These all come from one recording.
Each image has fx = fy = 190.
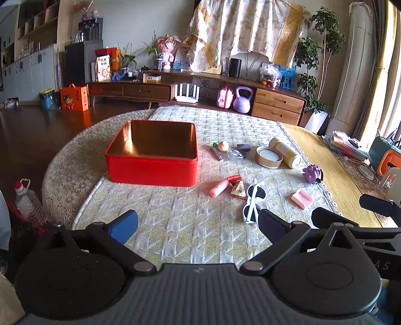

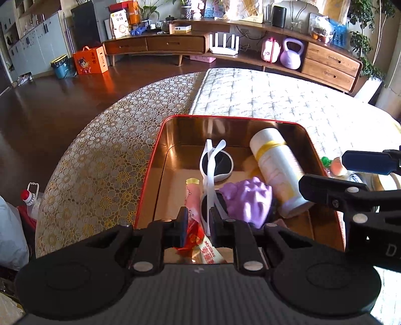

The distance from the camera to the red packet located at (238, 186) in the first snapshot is 363 mm.
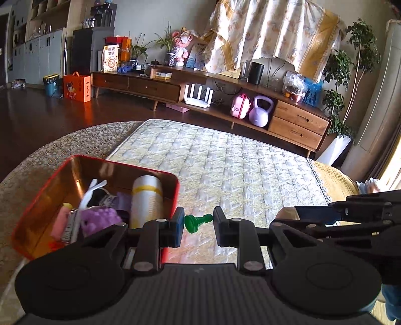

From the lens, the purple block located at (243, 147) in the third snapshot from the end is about 510 mm away.
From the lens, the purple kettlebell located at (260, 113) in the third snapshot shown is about 1480 mm away.
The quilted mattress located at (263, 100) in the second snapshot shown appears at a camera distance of 358 mm.
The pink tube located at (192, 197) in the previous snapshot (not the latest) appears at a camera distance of 196 mm.
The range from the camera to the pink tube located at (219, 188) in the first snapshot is 360 mm.
